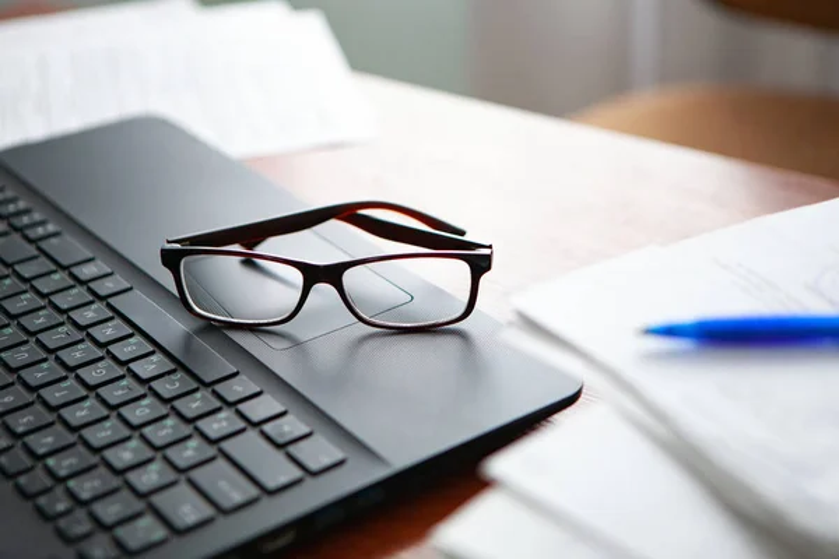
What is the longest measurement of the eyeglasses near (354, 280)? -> Approx. 5.3 in.
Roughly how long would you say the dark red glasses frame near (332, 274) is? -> Approx. 5.5 in.
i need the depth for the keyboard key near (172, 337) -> Approx. 26.8 in.
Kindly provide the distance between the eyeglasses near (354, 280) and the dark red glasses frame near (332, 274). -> Approx. 1.3 in.
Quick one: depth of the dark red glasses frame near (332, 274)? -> Approx. 27.2 in.
